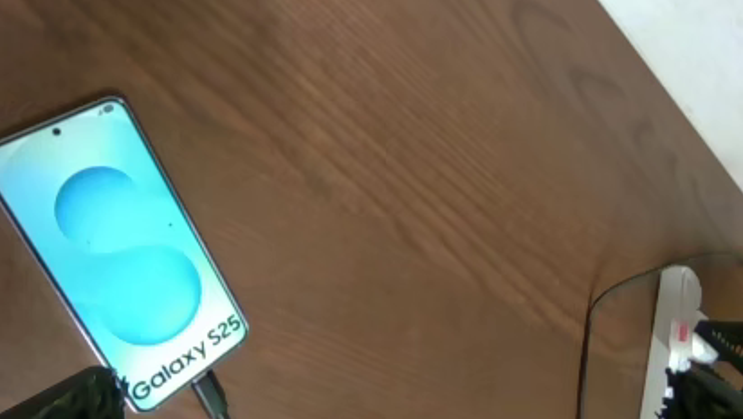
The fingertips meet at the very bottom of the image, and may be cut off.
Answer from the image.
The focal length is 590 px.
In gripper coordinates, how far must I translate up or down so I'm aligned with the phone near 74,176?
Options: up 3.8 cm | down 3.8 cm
down 3.8 cm
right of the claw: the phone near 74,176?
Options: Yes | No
No
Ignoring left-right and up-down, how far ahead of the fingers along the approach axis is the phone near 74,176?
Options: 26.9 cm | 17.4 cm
17.4 cm
